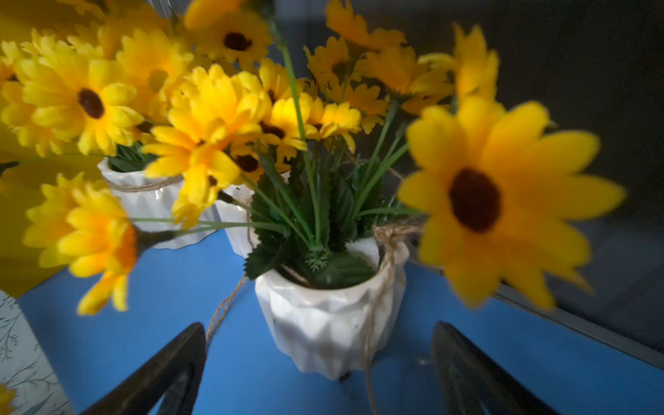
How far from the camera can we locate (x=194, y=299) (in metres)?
0.190

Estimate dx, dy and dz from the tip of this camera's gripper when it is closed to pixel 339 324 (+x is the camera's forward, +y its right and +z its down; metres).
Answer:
(0.012, 0.007, 0.001)

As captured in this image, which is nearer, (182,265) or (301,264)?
(301,264)

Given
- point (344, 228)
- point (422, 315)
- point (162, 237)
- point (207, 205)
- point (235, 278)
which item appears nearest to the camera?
point (207, 205)

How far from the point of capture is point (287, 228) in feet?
0.382

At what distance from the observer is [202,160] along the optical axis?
0.079 metres

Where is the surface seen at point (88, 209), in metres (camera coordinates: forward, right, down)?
(0.079, -0.080, 0.002)

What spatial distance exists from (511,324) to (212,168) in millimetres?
214

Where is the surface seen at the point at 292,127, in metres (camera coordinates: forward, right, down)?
(0.094, -0.013, -0.029)

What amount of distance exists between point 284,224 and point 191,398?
0.233ft

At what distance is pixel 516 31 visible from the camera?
0.226 m

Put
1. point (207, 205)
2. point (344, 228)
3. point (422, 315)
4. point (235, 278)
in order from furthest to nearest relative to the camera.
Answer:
1. point (235, 278)
2. point (422, 315)
3. point (344, 228)
4. point (207, 205)

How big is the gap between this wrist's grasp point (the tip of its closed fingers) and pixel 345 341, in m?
0.024

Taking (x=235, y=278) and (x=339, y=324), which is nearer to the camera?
(x=339, y=324)

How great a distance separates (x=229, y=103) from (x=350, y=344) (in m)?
0.114

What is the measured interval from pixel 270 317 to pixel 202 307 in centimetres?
9.3

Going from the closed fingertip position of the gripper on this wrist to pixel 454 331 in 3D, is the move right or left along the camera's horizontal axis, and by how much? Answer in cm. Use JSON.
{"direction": "right", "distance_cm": 4.7}

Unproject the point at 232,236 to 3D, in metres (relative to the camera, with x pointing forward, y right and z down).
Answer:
(0.213, -0.083, 0.028)

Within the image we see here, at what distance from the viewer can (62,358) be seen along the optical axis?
0.525 feet

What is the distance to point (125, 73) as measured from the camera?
10.7 cm

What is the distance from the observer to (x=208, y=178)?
0.080m

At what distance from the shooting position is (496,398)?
0.062 metres

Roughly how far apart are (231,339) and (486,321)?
0.184 m

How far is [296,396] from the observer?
141 mm

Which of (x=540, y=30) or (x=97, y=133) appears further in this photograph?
(x=540, y=30)

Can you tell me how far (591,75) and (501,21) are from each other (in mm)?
92

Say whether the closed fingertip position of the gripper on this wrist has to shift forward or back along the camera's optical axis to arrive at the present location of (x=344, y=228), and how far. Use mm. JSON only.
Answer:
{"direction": "forward", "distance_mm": 27}
